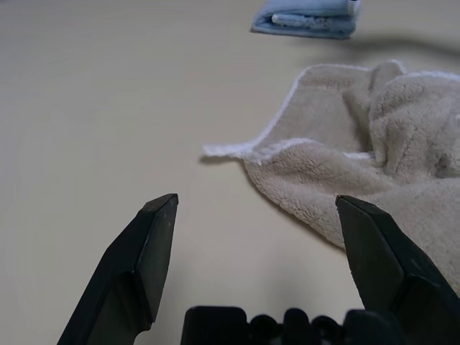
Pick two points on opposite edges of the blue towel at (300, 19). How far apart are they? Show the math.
True size ≈ 15.8 cm
Endpoints: (254, 19), (355, 19)
Apparent size = 355 - 254 = 101 px
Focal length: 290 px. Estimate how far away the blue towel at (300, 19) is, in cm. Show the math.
Depth = focal length × true size / apparent size = 290 × 15.8 / 101 = 45.4 cm
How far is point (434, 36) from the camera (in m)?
0.468
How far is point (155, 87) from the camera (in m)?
0.385
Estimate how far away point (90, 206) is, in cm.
24.9
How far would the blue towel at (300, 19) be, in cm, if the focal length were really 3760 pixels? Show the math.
Depth = focal length × true size / apparent size = 3760 × 15.8 / 101 = 588.2 cm
